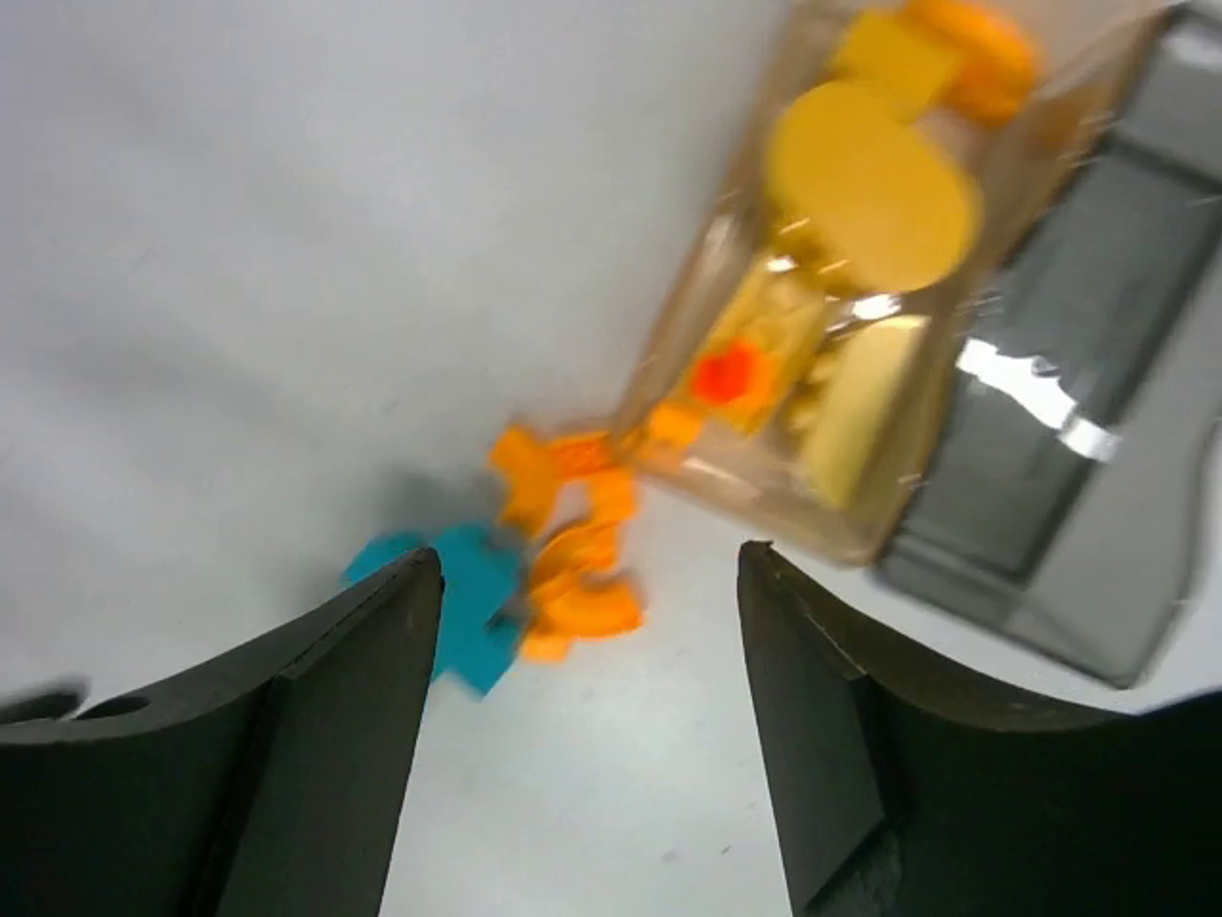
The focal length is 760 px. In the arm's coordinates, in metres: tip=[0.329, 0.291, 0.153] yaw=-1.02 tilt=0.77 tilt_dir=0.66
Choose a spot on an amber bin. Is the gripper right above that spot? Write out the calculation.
Amber bin: pixel (745, 476)
Going straight down, the gripper lands at: (638, 480)
Error right in the image ≈ 0.038 m
Error up in the image ≈ 0.001 m
Image right, in the arm's axes = (cos(yaw), sin(yaw)) = (cos(-1.02), sin(-1.02)) = (0.523, -0.852)
Image up, in the arm's axes = (-sin(yaw), cos(yaw)) = (0.852, 0.523)
Move = error right · image right + error up · image up = 0.038 · (0.523, -0.852) + 0.001 · (0.852, 0.523) = (0.021, -0.032) m
Goal = tip + move = (0.329, 0.291) + (0.021, -0.032) = (0.350, 0.259) m
Length of the move = √(0.021² + (-0.032)²) = 0.038 m
Lined up (within 0.02 m)? 0.038 ≥ 0.02, so no
